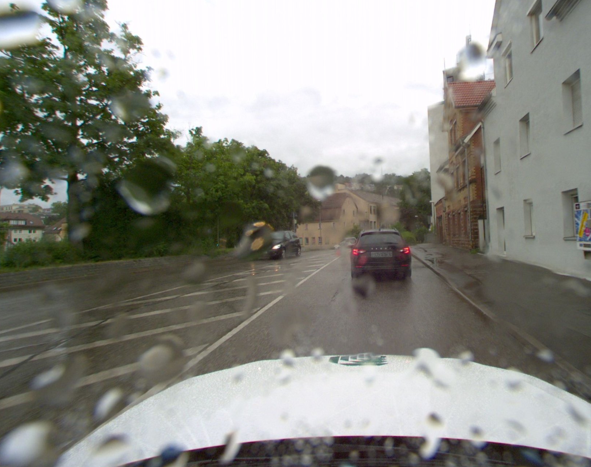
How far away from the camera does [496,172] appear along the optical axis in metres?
12.8

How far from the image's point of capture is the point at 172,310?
718cm

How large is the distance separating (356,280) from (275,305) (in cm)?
317

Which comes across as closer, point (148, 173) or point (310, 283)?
point (310, 283)

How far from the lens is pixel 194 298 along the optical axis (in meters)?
8.42

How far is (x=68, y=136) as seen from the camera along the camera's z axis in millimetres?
14459

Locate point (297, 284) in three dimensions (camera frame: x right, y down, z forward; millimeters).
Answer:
(129, 1356, 9645)

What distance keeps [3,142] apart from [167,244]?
6.72 meters

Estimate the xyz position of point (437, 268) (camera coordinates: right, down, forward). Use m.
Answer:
(4.65, 1.12, 10.89)

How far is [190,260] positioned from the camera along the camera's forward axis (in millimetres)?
17447

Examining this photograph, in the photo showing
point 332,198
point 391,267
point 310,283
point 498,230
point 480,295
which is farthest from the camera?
point 332,198

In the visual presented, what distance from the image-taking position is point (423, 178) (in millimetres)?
72783

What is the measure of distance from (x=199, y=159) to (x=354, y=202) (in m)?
58.5

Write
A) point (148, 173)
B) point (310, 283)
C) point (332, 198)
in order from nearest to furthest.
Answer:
1. point (310, 283)
2. point (148, 173)
3. point (332, 198)

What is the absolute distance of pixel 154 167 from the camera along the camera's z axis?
1928cm

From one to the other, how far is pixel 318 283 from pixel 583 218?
258 inches

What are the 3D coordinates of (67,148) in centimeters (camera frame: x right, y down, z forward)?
(-875, -332, 1546)

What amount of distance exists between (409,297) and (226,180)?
45.2 feet

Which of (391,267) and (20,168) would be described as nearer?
(391,267)

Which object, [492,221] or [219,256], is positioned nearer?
[492,221]

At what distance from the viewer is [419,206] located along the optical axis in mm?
72210

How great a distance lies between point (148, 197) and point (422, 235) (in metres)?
39.1

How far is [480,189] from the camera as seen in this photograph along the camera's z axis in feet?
56.0
